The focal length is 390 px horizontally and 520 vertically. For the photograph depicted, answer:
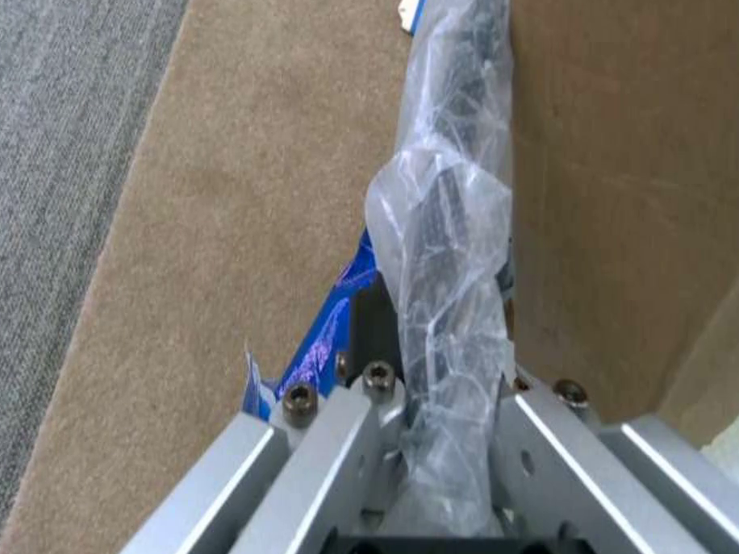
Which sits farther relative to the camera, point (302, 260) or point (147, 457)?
point (302, 260)

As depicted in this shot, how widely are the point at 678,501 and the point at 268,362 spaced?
37.4cm

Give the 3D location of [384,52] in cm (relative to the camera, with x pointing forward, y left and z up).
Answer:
(55.9, -2.1, 23.8)

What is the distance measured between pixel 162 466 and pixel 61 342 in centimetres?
15.2

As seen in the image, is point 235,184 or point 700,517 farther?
point 235,184

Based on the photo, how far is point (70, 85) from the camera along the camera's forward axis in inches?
19.52

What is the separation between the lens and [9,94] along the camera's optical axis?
18.94 inches

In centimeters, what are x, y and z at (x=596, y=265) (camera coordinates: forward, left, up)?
(10.4, -6.0, 0.2)

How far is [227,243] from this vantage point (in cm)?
44.3

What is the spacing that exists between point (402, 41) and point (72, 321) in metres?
0.490

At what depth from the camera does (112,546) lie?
33.7cm

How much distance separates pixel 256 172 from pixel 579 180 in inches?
16.94

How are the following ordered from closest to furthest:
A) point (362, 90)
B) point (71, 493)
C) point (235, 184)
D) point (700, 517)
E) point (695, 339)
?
point (700, 517) → point (695, 339) → point (71, 493) → point (235, 184) → point (362, 90)

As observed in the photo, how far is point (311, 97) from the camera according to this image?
0.520 m

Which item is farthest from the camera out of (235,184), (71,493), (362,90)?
(362,90)

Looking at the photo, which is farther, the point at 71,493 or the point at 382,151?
the point at 382,151

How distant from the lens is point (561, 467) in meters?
0.074

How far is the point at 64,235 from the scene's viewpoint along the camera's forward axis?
0.434 meters

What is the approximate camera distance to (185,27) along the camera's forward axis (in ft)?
1.757

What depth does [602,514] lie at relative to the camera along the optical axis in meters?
0.064

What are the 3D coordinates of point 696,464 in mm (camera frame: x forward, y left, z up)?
(72, -60, -26)

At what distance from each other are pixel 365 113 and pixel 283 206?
0.150 metres

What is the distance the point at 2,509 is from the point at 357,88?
0.504 meters
